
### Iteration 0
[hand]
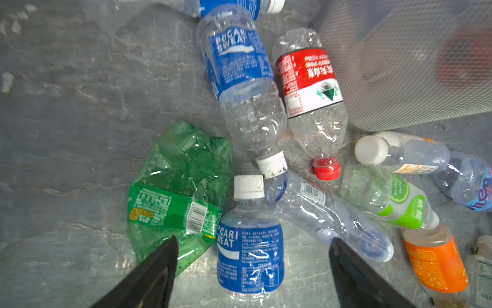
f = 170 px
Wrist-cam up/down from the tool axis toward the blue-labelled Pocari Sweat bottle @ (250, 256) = down

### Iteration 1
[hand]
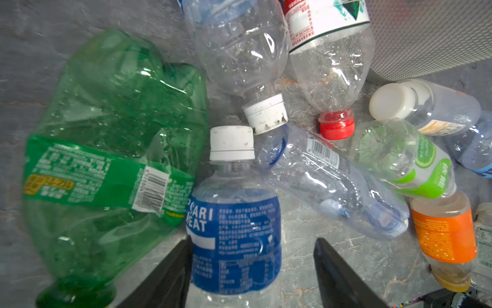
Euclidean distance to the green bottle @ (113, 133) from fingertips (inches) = 4
